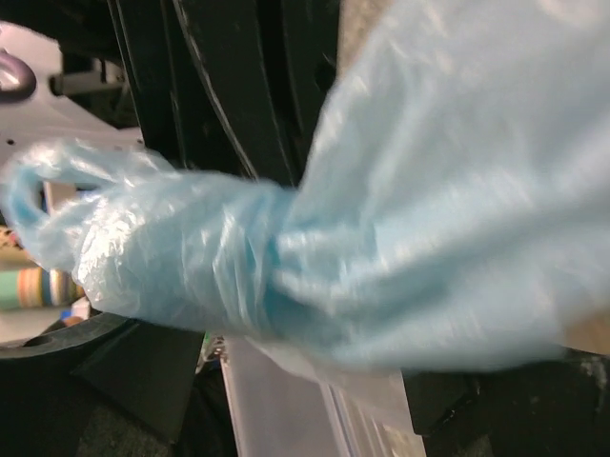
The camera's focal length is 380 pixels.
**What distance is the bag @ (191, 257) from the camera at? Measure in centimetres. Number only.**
8.2

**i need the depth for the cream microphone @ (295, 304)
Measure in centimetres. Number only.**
no cream microphone visible

